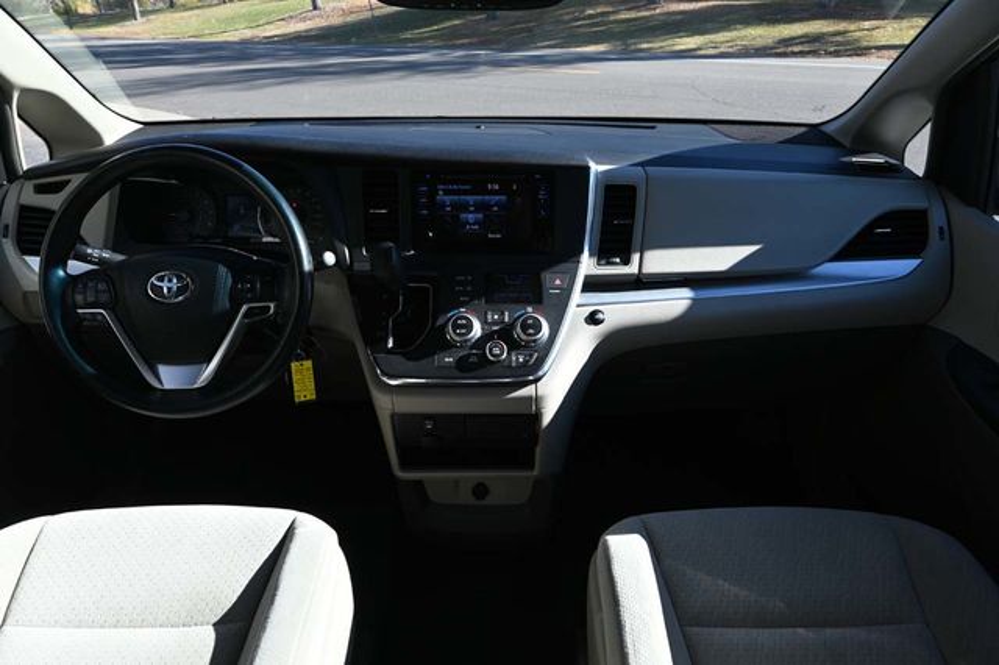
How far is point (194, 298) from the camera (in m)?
0.907
